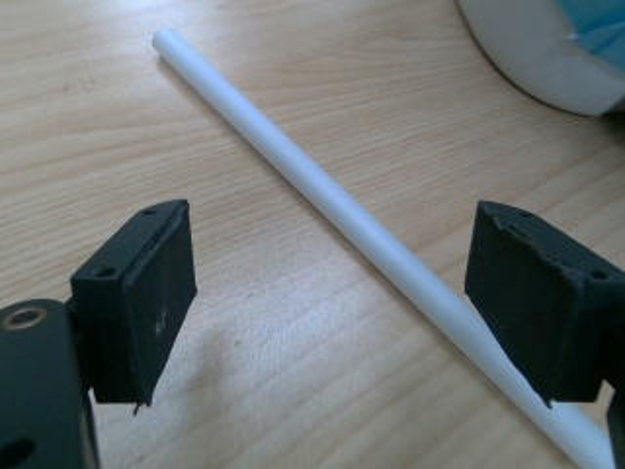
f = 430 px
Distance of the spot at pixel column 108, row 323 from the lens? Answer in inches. 2.8 inches
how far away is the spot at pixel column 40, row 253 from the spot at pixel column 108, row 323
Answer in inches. 3.5 inches
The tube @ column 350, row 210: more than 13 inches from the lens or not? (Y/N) N
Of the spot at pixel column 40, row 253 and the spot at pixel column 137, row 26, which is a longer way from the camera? the spot at pixel column 137, row 26
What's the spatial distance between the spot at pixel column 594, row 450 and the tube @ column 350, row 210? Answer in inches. 3.9 inches
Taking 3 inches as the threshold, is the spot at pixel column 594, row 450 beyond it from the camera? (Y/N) Y
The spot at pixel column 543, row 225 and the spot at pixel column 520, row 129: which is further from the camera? the spot at pixel column 520, row 129
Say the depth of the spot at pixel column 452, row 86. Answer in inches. 7.9 inches
